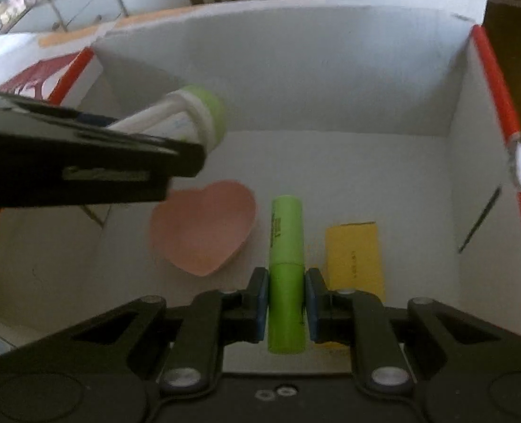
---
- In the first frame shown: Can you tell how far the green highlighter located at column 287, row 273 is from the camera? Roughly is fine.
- ~13 centimetres
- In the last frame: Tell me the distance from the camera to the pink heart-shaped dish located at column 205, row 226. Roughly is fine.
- ~22 centimetres
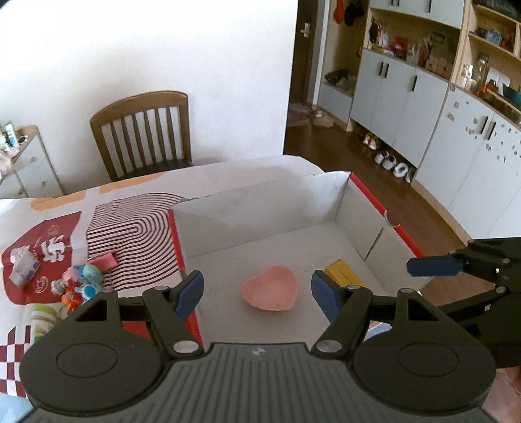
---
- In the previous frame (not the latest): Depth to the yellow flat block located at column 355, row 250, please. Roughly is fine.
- ~18 centimetres
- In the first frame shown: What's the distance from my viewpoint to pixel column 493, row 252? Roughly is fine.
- ~14 centimetres
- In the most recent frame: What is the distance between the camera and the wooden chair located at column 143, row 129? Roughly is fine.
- ~98 centimetres
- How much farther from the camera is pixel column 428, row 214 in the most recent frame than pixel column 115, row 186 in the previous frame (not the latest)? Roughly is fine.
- 145 centimetres
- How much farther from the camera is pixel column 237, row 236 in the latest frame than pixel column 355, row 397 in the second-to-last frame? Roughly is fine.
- 31 centimetres
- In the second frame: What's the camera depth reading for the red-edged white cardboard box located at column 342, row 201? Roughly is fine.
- ~39 centimetres
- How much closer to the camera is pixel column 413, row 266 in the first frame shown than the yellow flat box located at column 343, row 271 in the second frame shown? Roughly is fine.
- 11 centimetres
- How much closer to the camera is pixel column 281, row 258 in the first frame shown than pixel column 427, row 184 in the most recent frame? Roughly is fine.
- 147 centimetres
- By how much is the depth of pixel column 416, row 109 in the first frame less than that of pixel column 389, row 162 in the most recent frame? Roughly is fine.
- 166 centimetres
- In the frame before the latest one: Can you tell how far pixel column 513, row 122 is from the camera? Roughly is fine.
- ~12 centimetres
